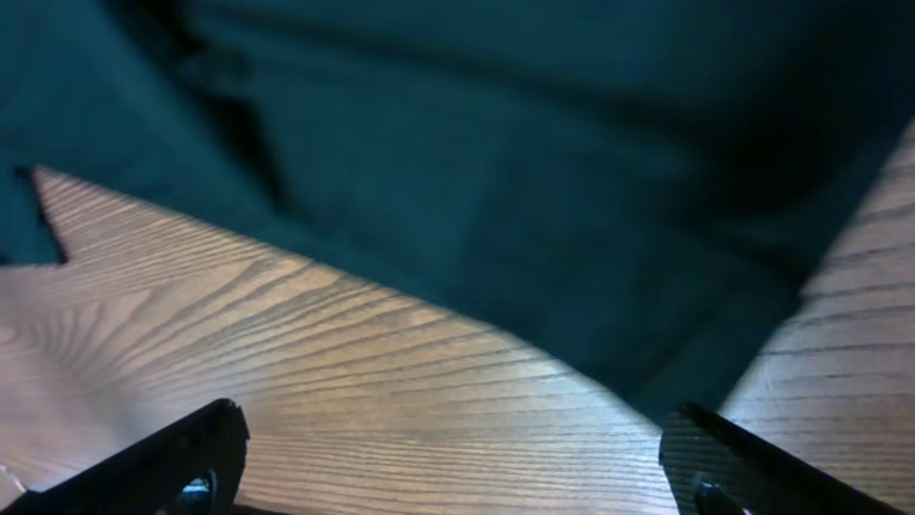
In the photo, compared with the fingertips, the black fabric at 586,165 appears higher.
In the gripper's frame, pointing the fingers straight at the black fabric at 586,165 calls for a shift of 4.2 cm right and 3.6 cm up.
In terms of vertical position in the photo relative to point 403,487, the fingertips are further up.
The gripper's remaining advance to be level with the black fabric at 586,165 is 7.4 cm.
